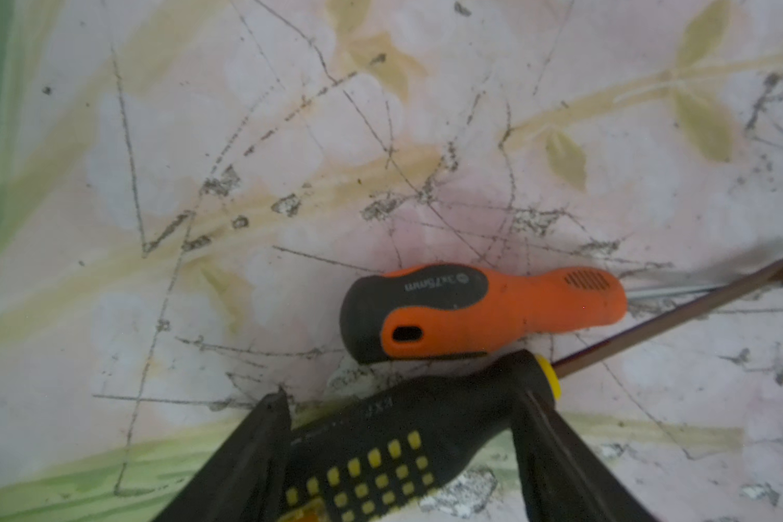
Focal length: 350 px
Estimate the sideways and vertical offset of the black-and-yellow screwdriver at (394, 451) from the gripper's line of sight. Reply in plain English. 0.1 in to the left and 0.2 in down to line up with the black-and-yellow screwdriver at (394, 451).
